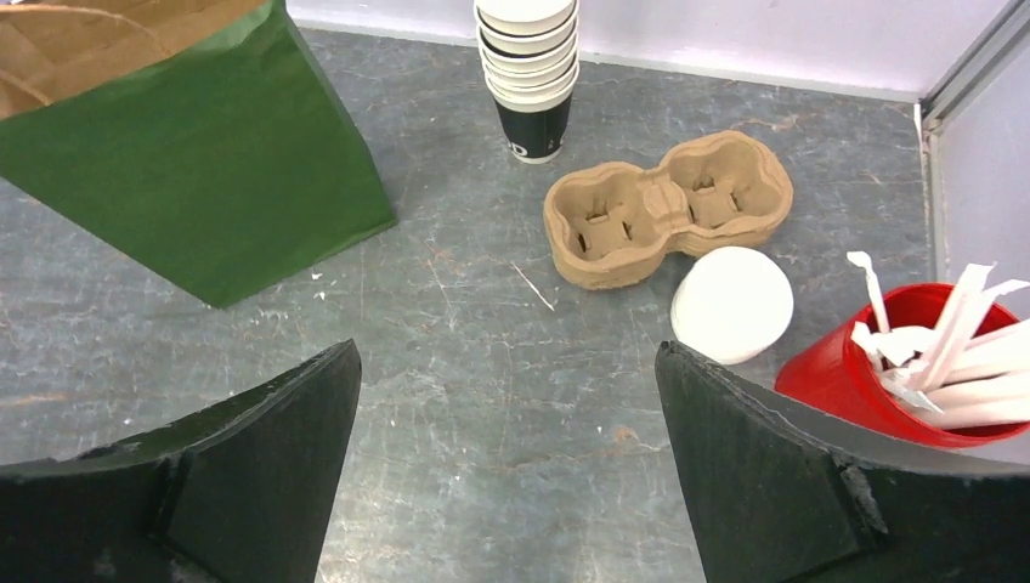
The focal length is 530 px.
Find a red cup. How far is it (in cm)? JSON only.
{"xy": [827, 377], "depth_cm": 38.2}
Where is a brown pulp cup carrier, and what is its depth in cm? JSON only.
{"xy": [627, 213], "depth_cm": 51.0}
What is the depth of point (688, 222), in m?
0.47
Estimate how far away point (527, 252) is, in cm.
55.0
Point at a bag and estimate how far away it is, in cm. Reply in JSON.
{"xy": [191, 148], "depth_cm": 37.9}
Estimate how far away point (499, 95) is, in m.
0.49
